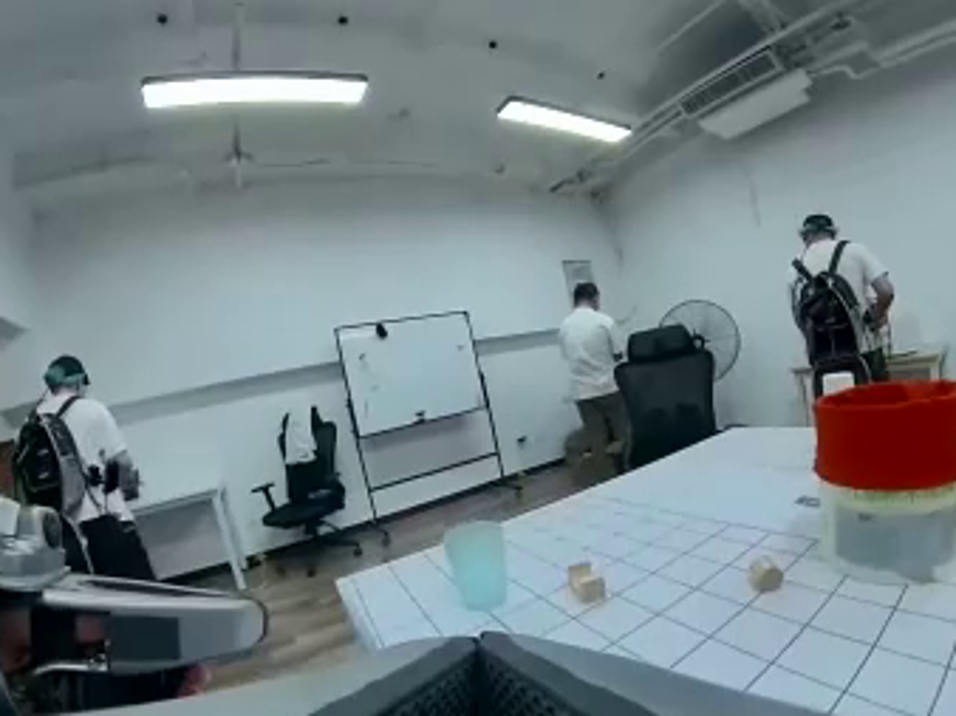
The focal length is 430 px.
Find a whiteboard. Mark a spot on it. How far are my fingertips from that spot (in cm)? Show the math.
Where the fingertips would meet: at (457, 624), depth ≈ 10.7 cm
Whiteboard: at (411, 372), depth ≈ 354.8 cm
Ahead = object depth - fingertip depth = 354.8 - 10.7 = 344.1 cm
Right of the fingertips ≈ -60.3 cm
Down from the fingertips ≈ -48.3 cm
Distance = √(ahead² + right² + down²) = √(344.1² + (-60.3)² + (-48.3)²) = 352.7 cm
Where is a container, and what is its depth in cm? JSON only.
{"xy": [473, 547], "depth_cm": 51.1}
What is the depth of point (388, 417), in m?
3.449
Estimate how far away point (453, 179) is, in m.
3.961
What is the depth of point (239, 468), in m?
3.109
